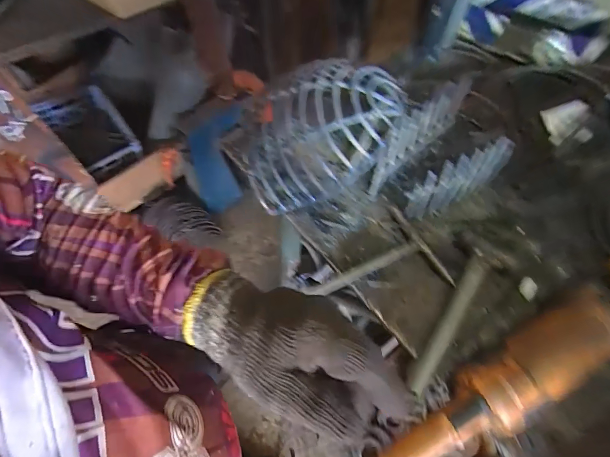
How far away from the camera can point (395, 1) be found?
1165 mm

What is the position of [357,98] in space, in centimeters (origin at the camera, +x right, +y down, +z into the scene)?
(6.3, -15.6, 41.8)

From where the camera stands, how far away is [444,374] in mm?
378

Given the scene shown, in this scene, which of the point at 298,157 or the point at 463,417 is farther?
the point at 298,157

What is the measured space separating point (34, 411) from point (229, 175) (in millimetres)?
1337

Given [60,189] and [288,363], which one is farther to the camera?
[60,189]

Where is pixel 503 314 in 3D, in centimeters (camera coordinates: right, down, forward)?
(23.7, 10.3, 41.6)

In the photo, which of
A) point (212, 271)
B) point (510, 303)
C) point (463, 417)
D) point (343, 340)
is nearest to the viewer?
point (343, 340)

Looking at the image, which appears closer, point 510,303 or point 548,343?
point 548,343

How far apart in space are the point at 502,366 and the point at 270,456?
101.5 centimetres

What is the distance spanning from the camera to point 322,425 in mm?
231

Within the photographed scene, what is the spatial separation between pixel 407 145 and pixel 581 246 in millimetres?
250

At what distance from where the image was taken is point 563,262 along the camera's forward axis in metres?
0.474

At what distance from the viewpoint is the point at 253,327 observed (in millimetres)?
251

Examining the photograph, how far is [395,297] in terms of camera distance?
418 millimetres

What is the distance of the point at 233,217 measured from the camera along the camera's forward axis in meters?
1.517

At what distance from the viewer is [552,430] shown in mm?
355

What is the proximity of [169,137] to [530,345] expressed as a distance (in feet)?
4.231

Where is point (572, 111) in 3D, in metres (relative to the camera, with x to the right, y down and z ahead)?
(0.412, -0.180, 0.538)

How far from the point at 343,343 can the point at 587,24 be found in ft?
2.506

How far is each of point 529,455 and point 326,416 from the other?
0.256 metres

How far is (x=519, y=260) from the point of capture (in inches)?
17.52

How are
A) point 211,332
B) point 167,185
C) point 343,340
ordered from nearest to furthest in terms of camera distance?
1. point 343,340
2. point 211,332
3. point 167,185
